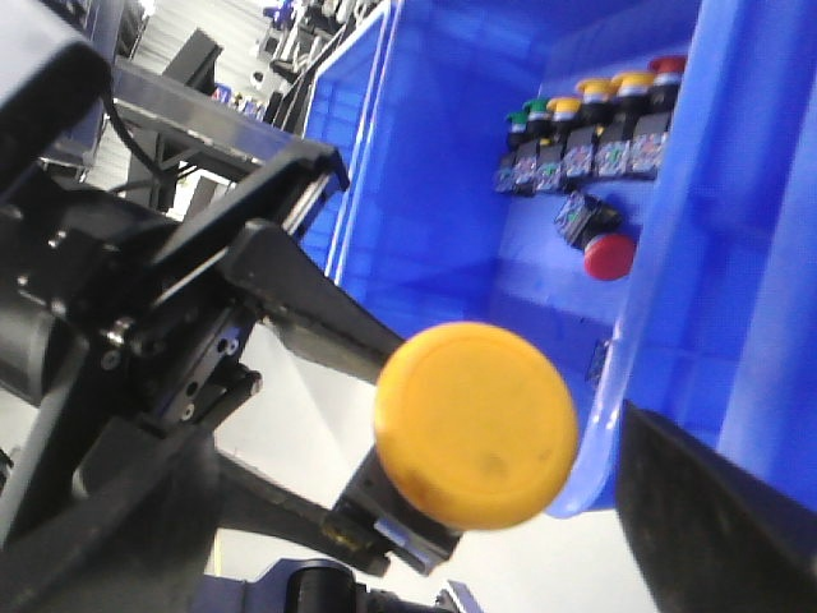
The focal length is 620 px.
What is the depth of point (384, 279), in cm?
60.0
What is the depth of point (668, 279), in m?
0.192
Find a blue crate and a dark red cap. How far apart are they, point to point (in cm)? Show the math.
Blue crate: at (707, 328), depth ≈ 19.9 cm
Dark red cap: at (610, 252), depth ≈ 43.0 cm
Offset across the image ≈ 5.8 cm
Depth offset = 43.0 − 19.9 = 23.1 cm
Straight-line distance = √(offset across the image² + depth offset²) = √(5.8² + 23.1²) = 23.8 cm
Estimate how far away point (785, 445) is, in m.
0.140
